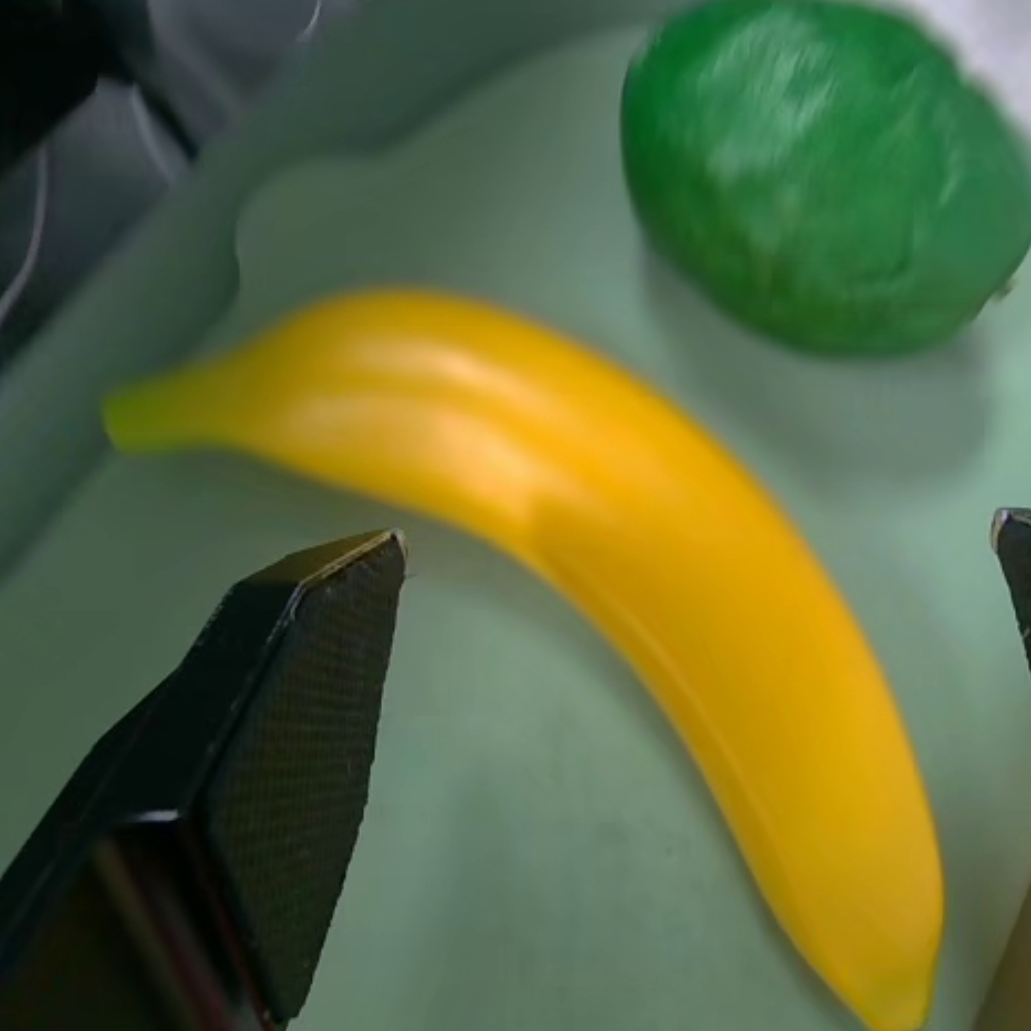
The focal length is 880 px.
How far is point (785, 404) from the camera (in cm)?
16.9
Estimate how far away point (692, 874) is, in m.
0.147
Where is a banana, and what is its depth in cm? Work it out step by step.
Location: (448, 409)
Endpoints: (271, 331), (935, 843)
Span in pixels = sqrt((935 - 271)**2 + (843 - 331)**2) = 838 px
Real span ~ 13.5 cm
Depth = focal length * real span / span in pixels = 880 * 13.5 / 838 = 14.2 cm
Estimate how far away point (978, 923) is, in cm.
15.2
